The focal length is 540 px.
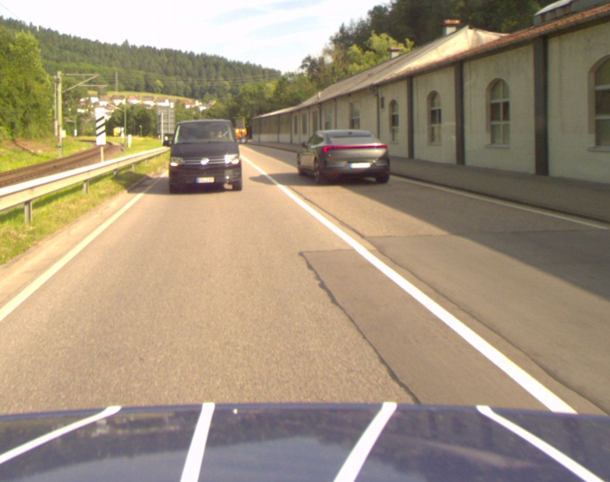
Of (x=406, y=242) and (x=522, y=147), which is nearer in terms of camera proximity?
(x=406, y=242)

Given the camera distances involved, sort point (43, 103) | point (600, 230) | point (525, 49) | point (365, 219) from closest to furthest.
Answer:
point (600, 230), point (365, 219), point (525, 49), point (43, 103)

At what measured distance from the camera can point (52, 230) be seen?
842 centimetres

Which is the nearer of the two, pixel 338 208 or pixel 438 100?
pixel 338 208

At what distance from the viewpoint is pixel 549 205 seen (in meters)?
11.7

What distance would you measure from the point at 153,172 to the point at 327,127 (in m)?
24.3

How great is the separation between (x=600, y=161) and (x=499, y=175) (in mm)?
4403

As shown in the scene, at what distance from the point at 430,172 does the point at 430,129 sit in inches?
187

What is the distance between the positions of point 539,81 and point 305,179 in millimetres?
7392

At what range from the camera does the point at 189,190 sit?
1312 cm

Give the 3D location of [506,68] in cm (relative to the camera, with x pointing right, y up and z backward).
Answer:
(610, 544, -1735)

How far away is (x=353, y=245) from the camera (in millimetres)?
8286

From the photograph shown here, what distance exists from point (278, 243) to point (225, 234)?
1.15m

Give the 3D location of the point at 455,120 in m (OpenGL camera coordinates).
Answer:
(5.47, 4.61, -20.98)

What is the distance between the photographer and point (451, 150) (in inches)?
851

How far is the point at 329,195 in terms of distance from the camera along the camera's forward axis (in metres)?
14.3

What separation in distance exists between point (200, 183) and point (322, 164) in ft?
11.4

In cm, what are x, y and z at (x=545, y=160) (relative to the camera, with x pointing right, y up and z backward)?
(632, 230, -1577)

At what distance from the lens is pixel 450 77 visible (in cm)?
2107

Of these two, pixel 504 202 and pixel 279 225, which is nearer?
pixel 279 225

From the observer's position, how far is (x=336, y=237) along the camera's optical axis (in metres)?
8.82

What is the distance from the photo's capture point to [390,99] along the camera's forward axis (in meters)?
27.9

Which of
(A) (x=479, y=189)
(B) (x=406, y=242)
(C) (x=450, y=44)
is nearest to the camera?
(B) (x=406, y=242)
